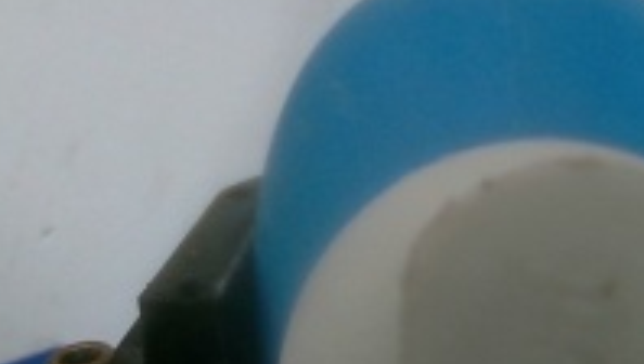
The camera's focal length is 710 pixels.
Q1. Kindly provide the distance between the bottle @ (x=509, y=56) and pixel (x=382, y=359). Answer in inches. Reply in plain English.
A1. Estimated: 1.4 in.

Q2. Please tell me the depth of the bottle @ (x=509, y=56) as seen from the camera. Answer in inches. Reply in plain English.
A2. Depth: 2.9 in.

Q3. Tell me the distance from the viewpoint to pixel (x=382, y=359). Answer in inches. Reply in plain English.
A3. It's about 2.4 in away.

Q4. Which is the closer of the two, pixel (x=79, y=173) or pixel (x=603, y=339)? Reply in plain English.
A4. Pixel (x=603, y=339) is closest.

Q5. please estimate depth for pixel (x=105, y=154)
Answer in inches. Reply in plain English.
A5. 15.4 in.

